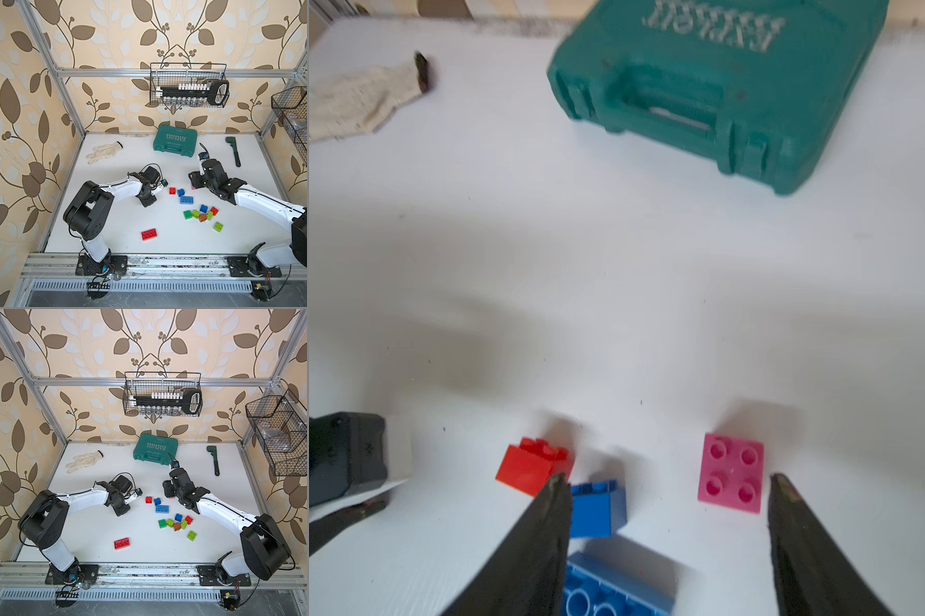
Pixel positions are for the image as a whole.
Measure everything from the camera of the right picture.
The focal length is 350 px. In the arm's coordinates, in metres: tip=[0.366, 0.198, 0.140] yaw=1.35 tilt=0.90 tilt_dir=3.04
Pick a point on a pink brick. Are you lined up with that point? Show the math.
Pink brick: pixel (730, 473)
Where the gripper would land if lowered vertically: (695, 486)
Gap right in the picture ~ 0.018 m
Gap up in the picture ~ 0.006 m
Picture right, in the arm's axes = (cos(yaw), sin(yaw)) = (cos(1.35), sin(1.35)) = (0.219, 0.976)
Picture up, in the arm's axes = (-sin(yaw), cos(yaw)) = (-0.976, 0.219)
Move = gap right * picture right + gap up * picture up = 0.018 * (0.219, 0.976) + 0.006 * (-0.976, 0.219) = (-0.002, 0.019) m
Target = tip + move = (0.366, 0.198) + (-0.002, 0.019) = (0.364, 0.217) m
Distance to move = sqrt((-0.002)**2 + 0.019**2) = 0.019 m
Lined up (within 0.02 m)? 0.019 < 0.02, so yes
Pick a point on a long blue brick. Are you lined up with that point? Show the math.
Long blue brick: pixel (614, 589)
Where the gripper would land if lowered vertically: (695, 486)
Gap right in the picture ~ -0.046 m
Gap up in the picture ~ -0.046 m
Picture right, in the arm's axes = (cos(yaw), sin(yaw)) = (cos(1.35), sin(1.35)) = (0.219, 0.976)
Picture up, in the arm's axes = (-sin(yaw), cos(yaw)) = (-0.976, 0.219)
Move = gap right * picture right + gap up * picture up = -0.046 * (0.219, 0.976) + (-0.046) * (-0.976, 0.219) = (0.035, -0.055) m
Target = tip + move = (0.366, 0.198) + (0.035, -0.055) = (0.401, 0.143) m
Distance to move = sqrt(0.035**2 + (-0.055)**2) = 0.065 m
Lined up (within 0.02 m)? 0.065 >= 0.02, so no
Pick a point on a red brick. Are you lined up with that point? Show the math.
Red brick: pixel (533, 468)
Where the gripper would land if lowered vertically: (695, 486)
Gap right in the picture ~ -0.095 m
Gap up in the picture ~ 0.007 m
Picture right, in the arm's axes = (cos(yaw), sin(yaw)) = (cos(1.35), sin(1.35)) = (0.219, 0.976)
Picture up, in the arm's axes = (-sin(yaw), cos(yaw)) = (-0.976, 0.219)
Move = gap right * picture right + gap up * picture up = -0.095 * (0.219, 0.976) + 0.007 * (-0.976, 0.219) = (-0.028, -0.091) m
Target = tip + move = (0.366, 0.198) + (-0.028, -0.091) = (0.338, 0.107) m
Distance to move = sqrt((-0.028)**2 + (-0.091)**2) = 0.095 m
Lined up (within 0.02 m)? 0.095 >= 0.02, so no
